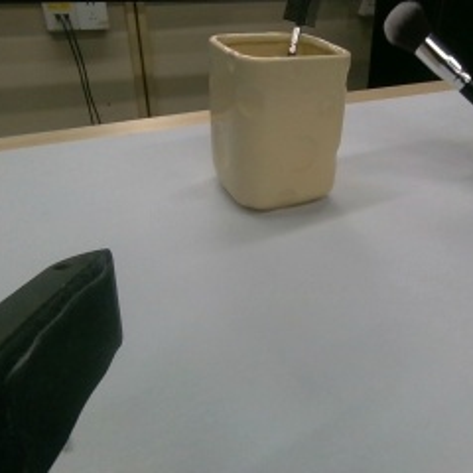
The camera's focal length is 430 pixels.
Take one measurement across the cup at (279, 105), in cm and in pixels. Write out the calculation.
Real span ≈ 13.3 cm
Edges: (279, 34), (279, 207)
Span in pixels = 207 - 34 = 173 px
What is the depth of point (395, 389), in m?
0.196
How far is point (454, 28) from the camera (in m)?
1.368
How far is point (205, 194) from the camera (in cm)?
33.6
